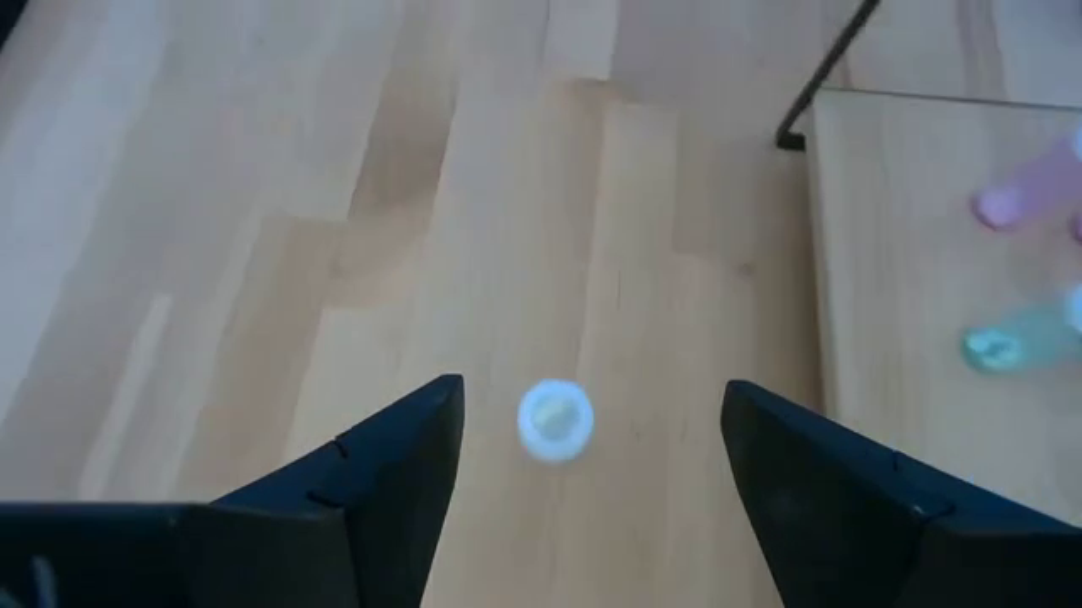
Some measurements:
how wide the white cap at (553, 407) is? 3.0cm
